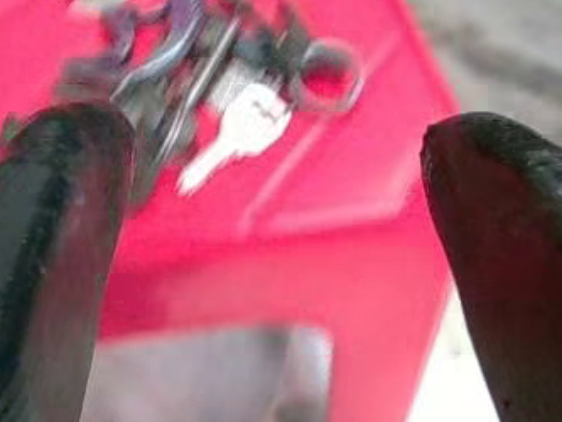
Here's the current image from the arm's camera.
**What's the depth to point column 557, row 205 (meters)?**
0.070 m

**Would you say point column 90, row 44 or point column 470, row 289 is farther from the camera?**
point column 90, row 44

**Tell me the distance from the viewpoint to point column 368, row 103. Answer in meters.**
0.253 m

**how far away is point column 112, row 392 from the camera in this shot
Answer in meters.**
0.649 m

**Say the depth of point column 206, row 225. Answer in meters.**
0.220 m

